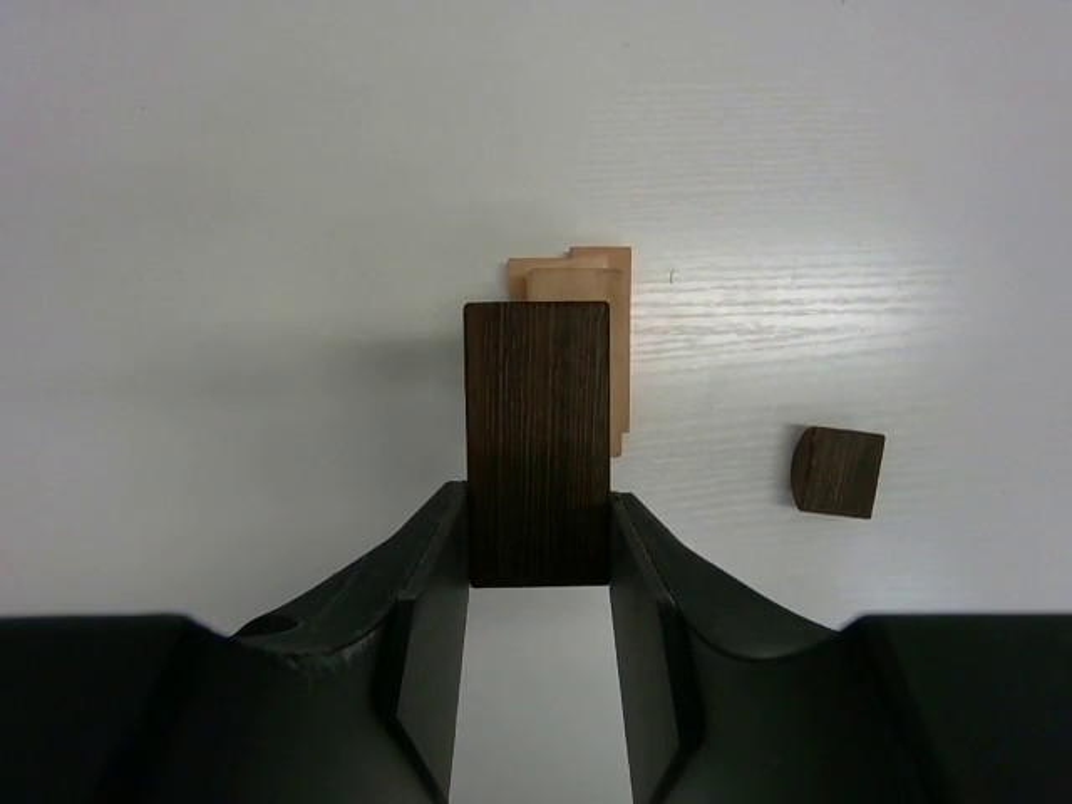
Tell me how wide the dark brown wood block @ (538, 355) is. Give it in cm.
Roughly 3 centimetres.

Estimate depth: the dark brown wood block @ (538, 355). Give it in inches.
Roughly 5 inches.

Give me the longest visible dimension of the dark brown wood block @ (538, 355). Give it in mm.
Roughly 58 millimetres.

